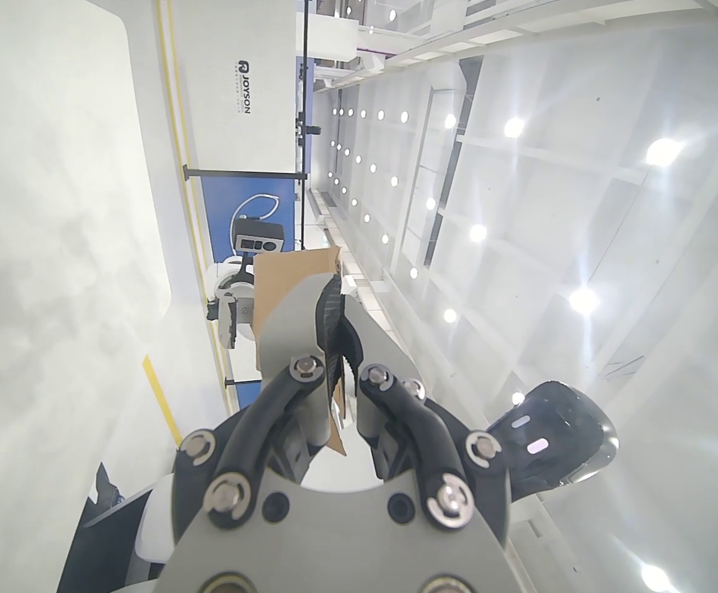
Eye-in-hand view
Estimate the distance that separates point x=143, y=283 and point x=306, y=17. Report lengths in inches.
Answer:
Around 110.7 in, point to point.
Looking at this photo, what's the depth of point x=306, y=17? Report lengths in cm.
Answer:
Depth: 227.7 cm.
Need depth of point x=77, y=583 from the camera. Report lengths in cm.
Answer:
Its depth is about 51.4 cm.
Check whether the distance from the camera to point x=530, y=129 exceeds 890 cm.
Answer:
no
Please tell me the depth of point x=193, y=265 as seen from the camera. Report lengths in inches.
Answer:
The camera is 117.4 in from point x=193, y=265.
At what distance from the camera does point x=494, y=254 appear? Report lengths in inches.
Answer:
That's 188.2 in.
